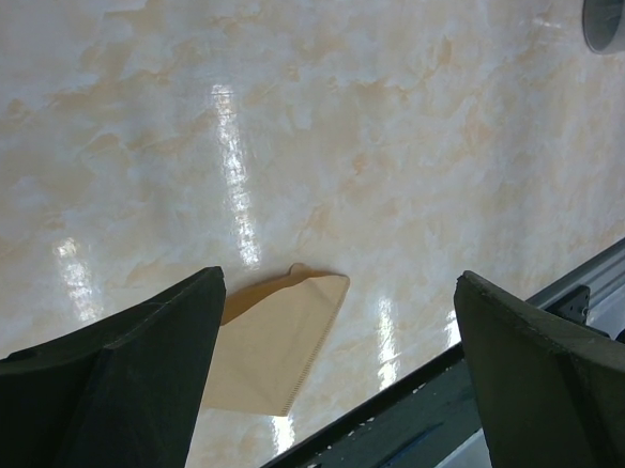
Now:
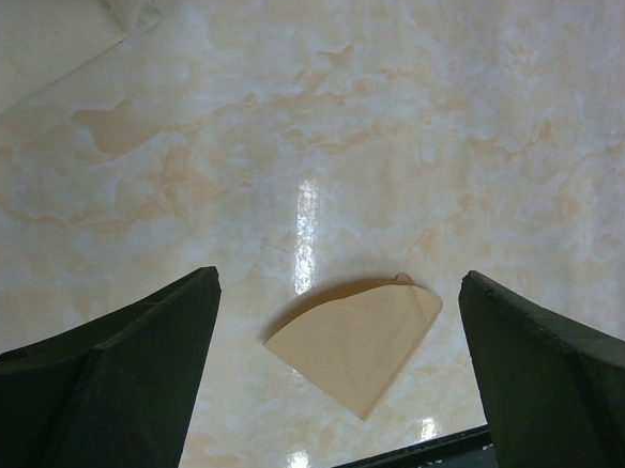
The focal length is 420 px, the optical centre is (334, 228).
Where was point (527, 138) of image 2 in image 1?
[424, 67]
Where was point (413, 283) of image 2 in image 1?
[311, 273]
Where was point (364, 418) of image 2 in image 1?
[284, 414]
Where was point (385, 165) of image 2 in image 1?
[248, 147]
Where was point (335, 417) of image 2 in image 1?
[252, 425]
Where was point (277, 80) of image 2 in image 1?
[52, 71]
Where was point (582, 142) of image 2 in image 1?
[489, 57]
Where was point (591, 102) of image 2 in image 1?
[496, 4]
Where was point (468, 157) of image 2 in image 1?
[354, 109]
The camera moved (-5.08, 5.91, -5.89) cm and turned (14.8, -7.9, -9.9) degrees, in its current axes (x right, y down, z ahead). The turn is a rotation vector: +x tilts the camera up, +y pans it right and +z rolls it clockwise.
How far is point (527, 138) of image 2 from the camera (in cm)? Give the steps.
Match in image 1: (424, 67)
Lens distortion: small
Without the rotation = (424, 67) rotated by (-14.8, 7.9, 9.9) degrees = (497, 200)
Parallax in y = 200 - 138 = 62 px
Pixels from centre = 200 - 228 = -28 px
Depth = (focal length * move down - pixels from centre * move ahead) / parallax = (420 * 5.91 - (-28) * (-5.89)) / 62 = (2482.2 - 164.92) / 62 = 2317.28 / 62 = 37.4 cm
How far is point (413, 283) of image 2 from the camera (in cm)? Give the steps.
Match in image 1: (311, 273)
Lens distortion: small
Without the rotation = (311, 273) rotated by (-14.8, 7.9, 9.9) degrees = (352, 388)
Parallax in y = 388 - 283 = 105 px
Pixels from centre = 388 - 228 = 160 px
Depth = (focal length * move down - pixels from centre * move ahead) / parallax = (420 * 5.91 - 160 * (-5.89)) / 105 = (2482.2 - (-942.4)) / 105 = 3424.6 / 105 = 32.6 cm
